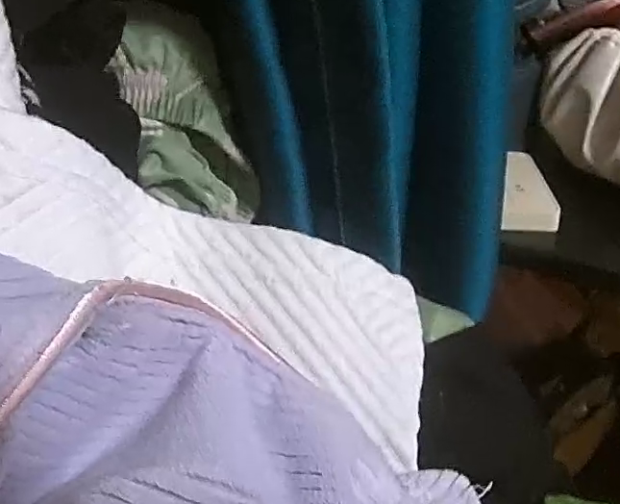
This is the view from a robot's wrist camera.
What depth does the camera see pixel (x=304, y=336) at? -> 9 in
distance camera pixel (x=40, y=44) -> 10 in
How far does the camera sit from pixel (x=571, y=60)? -> 20 in
Find the depth of pixel (x=452, y=11). -> 14 in
Who's closer to the camera, pixel (x=526, y=144) or pixel (x=158, y=114)? -> pixel (x=158, y=114)
How far does the camera sit from pixel (x=547, y=243)? -> 18 in
how far pixel (x=571, y=60) from pixel (x=158, y=114) -> 13 in
How far off is pixel (x=40, y=44) from pixel (x=452, y=11)? -> 8 in
